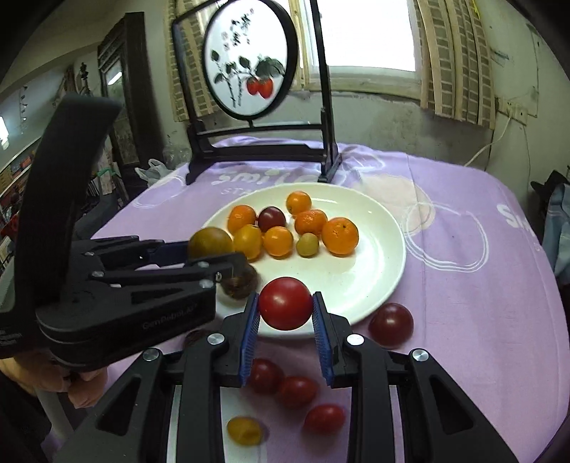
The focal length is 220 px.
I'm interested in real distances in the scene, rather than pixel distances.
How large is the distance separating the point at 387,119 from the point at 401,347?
3.173ft

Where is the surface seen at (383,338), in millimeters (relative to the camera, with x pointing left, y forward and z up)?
(-82, 160, -81)

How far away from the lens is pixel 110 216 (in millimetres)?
1454

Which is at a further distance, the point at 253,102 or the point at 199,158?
the point at 199,158

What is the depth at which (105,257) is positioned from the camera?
0.108m

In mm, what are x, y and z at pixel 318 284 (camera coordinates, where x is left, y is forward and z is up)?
(-35, 232, -45)

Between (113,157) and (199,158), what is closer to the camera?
(199,158)

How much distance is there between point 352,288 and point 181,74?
577mm

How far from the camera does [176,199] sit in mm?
437

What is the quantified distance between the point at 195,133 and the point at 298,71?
66.2cm

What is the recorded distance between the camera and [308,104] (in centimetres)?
89.2

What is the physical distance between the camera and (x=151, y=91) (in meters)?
1.057

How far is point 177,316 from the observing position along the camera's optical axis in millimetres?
78

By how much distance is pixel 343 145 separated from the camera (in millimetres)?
510

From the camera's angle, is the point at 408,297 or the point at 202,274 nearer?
the point at 202,274

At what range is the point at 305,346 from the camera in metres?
0.188

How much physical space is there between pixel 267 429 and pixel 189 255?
0.159m

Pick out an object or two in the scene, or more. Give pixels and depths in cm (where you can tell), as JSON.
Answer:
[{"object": "purple cloth", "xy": [463, 321], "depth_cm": 16.2}, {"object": "small yellow fruit", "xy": [245, 430]}, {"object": "red tomato", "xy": [285, 303], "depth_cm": 10.5}]
